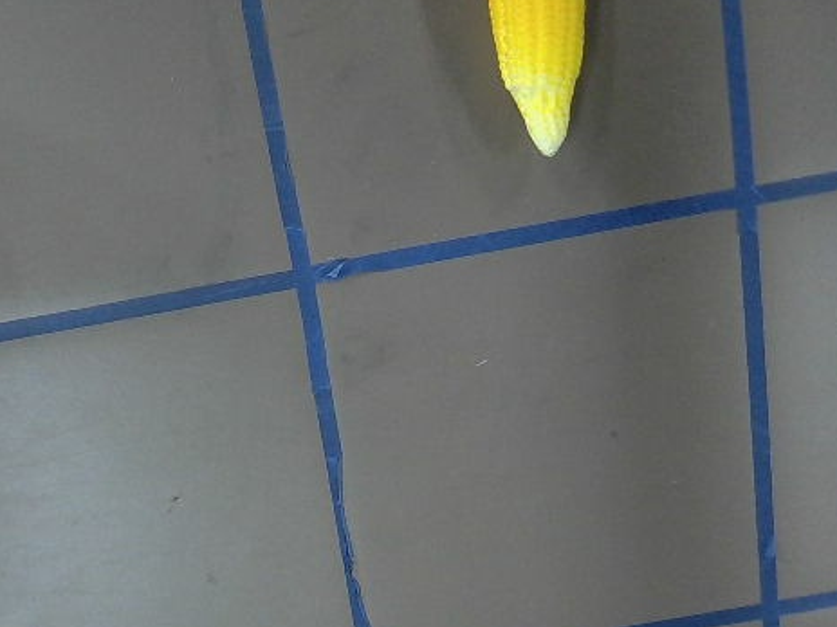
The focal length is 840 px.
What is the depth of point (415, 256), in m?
0.442
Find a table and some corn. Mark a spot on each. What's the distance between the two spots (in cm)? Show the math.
Table: pixel (98, 532), depth ≈ 47.5 cm
Corn: pixel (536, 54), depth ≈ 38.3 cm
Gap in the image plane ≈ 32.2 cm
Depth gap = 47.5 - 38.3 = 9.2 cm
Straight-line distance = sqrt(gap in the image plane^2 + depth gap^2) = sqrt(32.2^2 + 9.2^2) = 33.5 cm
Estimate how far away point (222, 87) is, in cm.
42.2
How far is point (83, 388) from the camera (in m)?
0.457
